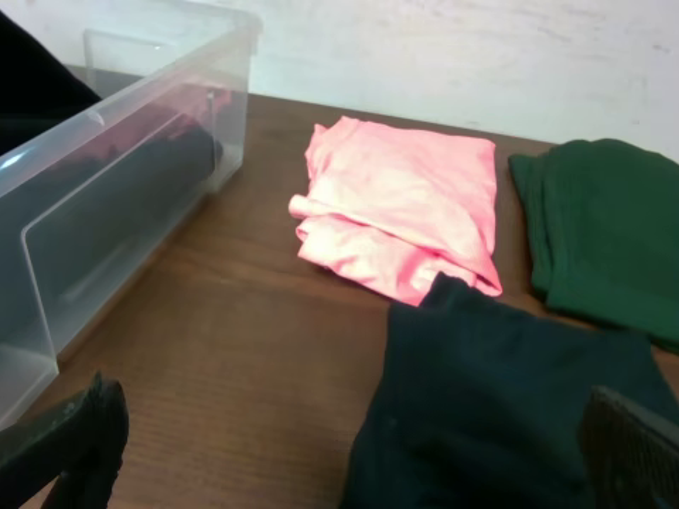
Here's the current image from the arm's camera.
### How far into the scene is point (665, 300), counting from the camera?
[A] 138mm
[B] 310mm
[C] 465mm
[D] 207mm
B

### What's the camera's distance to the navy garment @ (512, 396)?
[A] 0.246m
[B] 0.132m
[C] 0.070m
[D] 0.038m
A

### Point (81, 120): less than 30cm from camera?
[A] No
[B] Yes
B

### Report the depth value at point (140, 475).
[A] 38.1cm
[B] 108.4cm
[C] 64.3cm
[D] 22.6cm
D

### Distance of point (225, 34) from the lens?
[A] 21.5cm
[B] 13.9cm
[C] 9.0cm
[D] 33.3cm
D

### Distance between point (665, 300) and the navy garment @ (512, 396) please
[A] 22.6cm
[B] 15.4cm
B

